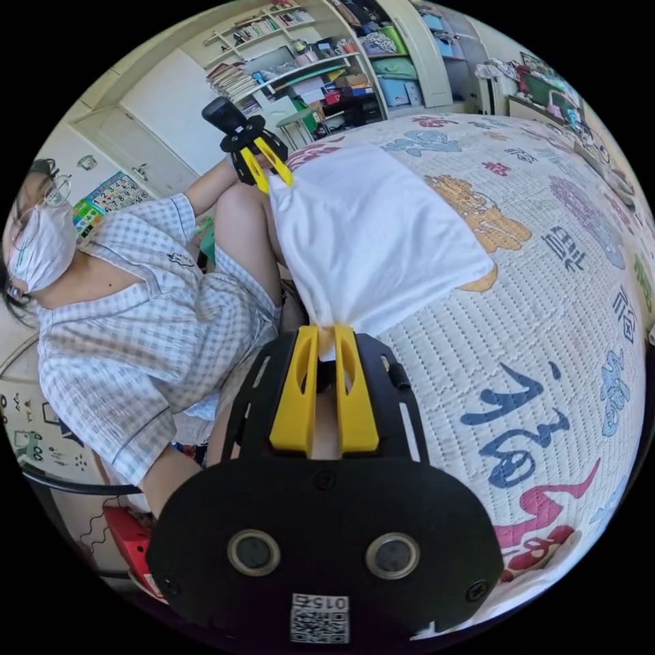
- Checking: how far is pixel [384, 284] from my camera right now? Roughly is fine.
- about 16 centimeters
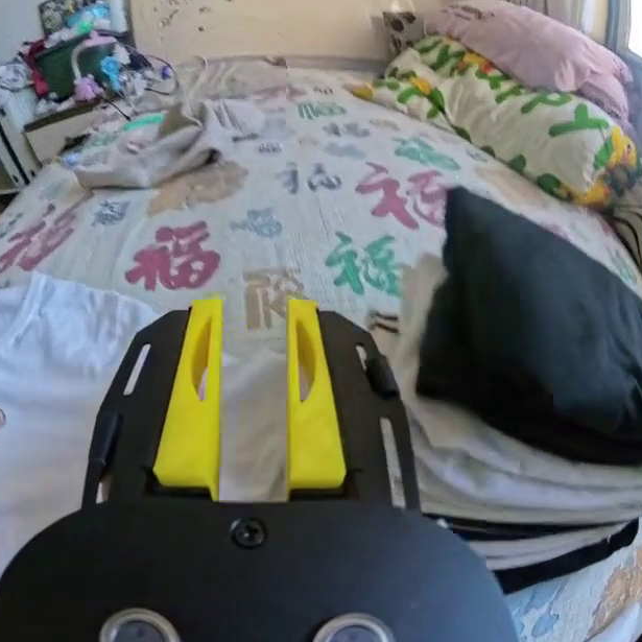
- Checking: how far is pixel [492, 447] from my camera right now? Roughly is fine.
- about 13 centimeters
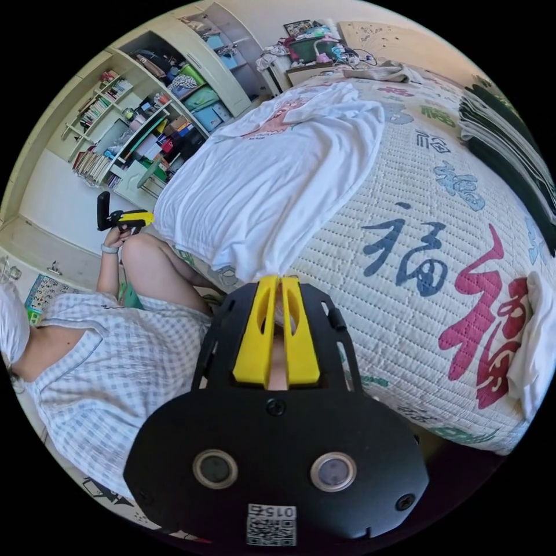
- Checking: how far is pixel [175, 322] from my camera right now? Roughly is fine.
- about 38 centimeters
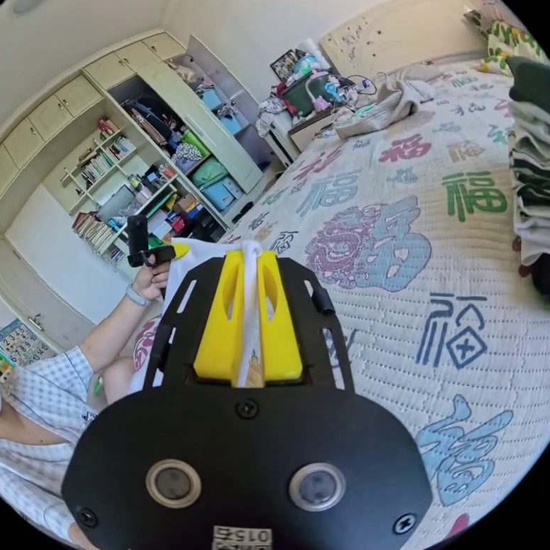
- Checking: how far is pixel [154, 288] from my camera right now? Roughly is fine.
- about 37 centimeters
